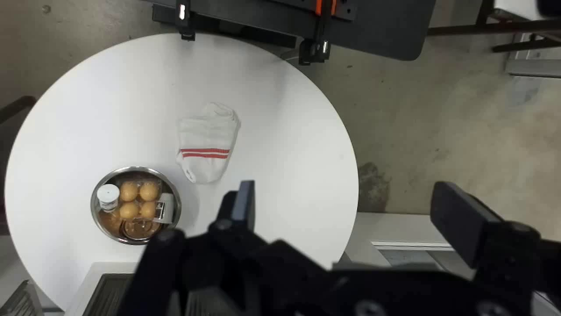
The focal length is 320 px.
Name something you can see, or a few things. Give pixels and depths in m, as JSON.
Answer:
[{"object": "white sock", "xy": [204, 131], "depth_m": 0.776}, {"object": "round steel basin", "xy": [136, 174], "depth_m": 0.777}, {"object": "round white table", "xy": [289, 154], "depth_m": 0.848}]

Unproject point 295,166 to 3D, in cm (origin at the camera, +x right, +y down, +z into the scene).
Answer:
(4.0, 2.2, 86.1)

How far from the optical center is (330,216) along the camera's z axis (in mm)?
922

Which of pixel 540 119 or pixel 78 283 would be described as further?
pixel 540 119

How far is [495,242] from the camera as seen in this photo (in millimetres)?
109

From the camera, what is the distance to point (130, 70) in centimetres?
73.1

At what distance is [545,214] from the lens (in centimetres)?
206.6

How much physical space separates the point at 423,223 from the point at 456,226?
5.612 feet

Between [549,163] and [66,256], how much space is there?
2475mm

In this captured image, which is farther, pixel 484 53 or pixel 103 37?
pixel 484 53

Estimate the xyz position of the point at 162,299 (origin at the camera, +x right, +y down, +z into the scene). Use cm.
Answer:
(-3.0, 3.6, 8.3)

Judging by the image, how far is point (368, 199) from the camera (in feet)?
5.88

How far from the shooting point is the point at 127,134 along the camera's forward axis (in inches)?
30.22

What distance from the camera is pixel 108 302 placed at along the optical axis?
73.4 cm

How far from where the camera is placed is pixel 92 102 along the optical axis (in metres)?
0.74

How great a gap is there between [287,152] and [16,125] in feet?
3.92

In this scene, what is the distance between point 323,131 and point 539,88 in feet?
5.51

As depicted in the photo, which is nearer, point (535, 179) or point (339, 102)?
point (339, 102)
